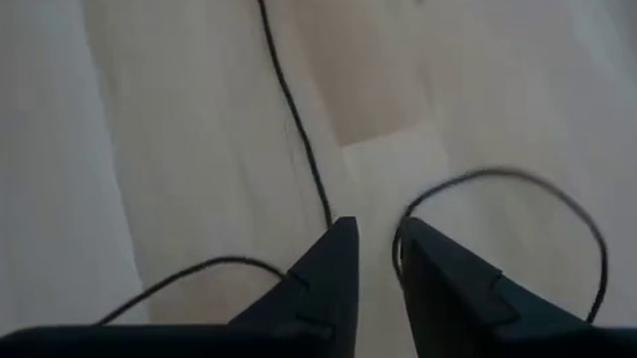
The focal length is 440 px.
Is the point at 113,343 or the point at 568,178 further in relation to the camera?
the point at 568,178

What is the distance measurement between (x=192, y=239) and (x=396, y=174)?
3.31 inches

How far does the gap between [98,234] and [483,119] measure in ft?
0.531

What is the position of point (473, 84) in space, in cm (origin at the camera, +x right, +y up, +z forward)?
(6.9, 4.2, 19.0)

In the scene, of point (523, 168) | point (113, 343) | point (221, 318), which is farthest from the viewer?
point (523, 168)

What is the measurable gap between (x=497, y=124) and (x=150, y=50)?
5.96 inches

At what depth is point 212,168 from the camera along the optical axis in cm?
17.4

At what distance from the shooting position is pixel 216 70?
18.4 cm

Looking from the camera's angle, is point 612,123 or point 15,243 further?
point 612,123

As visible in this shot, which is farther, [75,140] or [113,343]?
[75,140]

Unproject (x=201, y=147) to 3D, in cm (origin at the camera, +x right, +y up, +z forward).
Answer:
(-4.6, 1.3, 17.6)

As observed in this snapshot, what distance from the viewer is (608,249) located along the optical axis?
0.178 meters

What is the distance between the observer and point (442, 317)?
74 mm

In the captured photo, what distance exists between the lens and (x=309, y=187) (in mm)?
175

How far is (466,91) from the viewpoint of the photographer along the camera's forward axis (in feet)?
0.621

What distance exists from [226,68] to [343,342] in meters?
0.146

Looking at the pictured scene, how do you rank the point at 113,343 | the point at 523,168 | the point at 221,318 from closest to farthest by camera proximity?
the point at 113,343, the point at 221,318, the point at 523,168

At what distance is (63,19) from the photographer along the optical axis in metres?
0.184

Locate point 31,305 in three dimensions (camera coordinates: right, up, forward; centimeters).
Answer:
(-10.1, -4.4, 15.9)

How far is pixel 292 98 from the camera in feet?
0.600

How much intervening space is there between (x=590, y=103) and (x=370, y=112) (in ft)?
0.339

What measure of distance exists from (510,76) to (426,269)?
5.67 inches

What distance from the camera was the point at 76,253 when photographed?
0.164 meters
